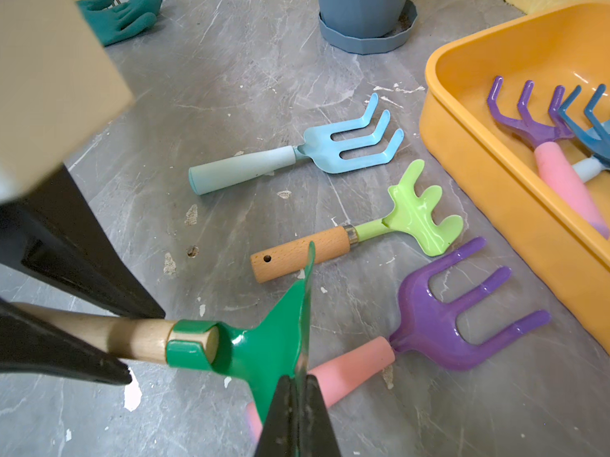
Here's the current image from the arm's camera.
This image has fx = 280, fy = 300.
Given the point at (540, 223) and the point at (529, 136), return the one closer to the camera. The point at (540, 223), it seems.
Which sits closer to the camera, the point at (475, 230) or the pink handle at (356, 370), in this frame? I'd say the pink handle at (356, 370).
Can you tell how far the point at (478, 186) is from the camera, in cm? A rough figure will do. Somewhere near 25 cm.
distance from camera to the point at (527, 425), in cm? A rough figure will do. About 19 cm from the camera.
